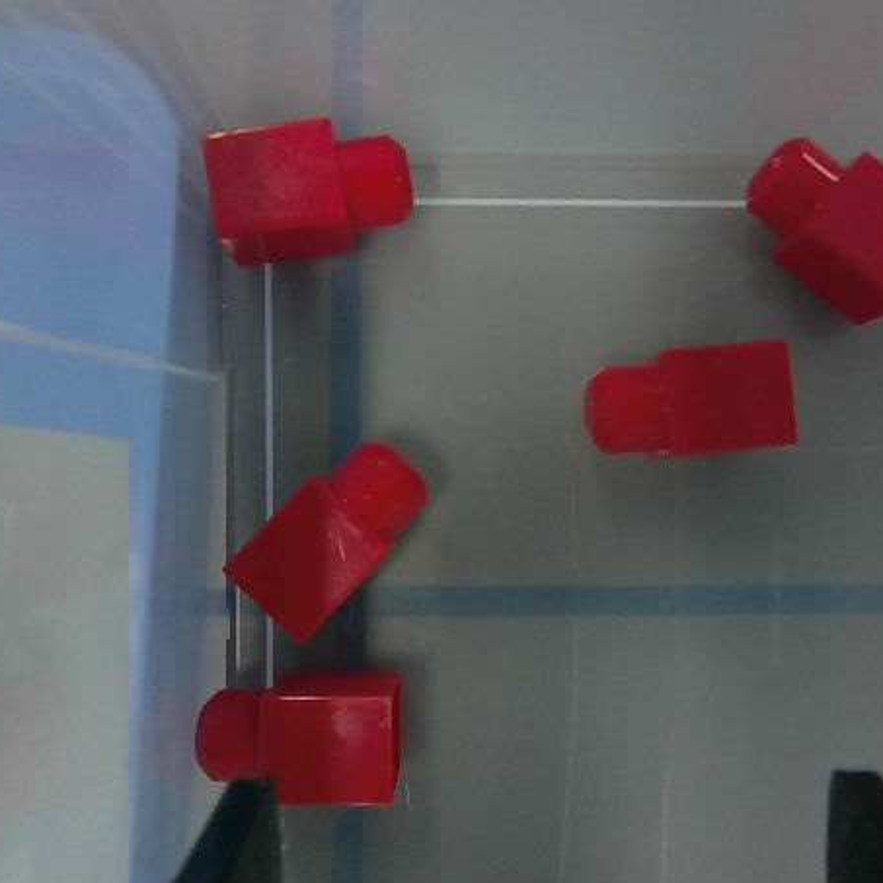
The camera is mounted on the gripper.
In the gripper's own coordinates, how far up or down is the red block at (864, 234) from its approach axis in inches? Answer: Up: 4.5 inches.
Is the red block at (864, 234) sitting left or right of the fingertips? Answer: Right.
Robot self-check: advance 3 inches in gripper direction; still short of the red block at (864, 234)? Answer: Yes.
